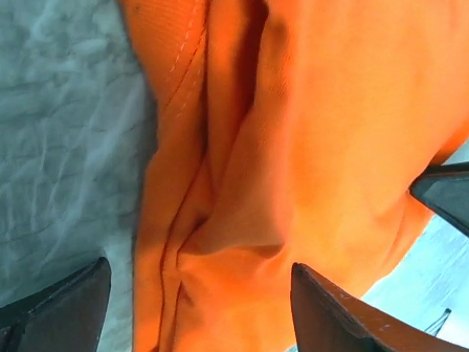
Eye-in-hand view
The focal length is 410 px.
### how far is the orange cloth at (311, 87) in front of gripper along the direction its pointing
3.4 cm

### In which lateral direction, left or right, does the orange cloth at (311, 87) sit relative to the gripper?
right

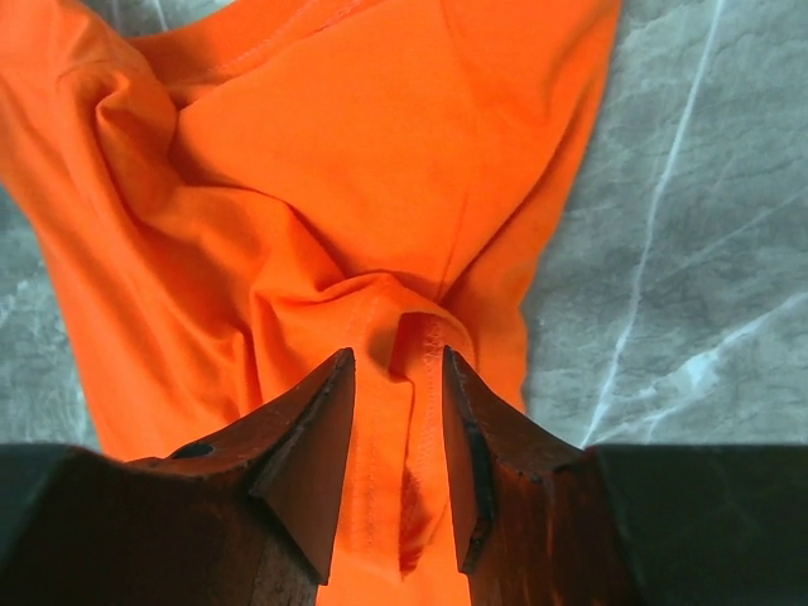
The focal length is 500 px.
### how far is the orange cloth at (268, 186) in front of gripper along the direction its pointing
6.1 cm

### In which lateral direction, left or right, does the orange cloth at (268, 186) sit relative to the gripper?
left

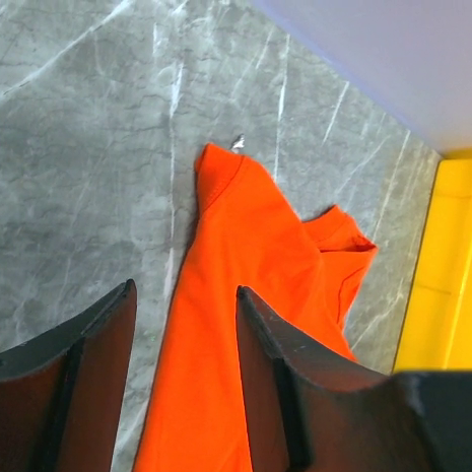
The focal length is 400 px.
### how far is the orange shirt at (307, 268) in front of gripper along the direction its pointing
9.4 cm

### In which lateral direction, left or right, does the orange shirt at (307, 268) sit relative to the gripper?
right

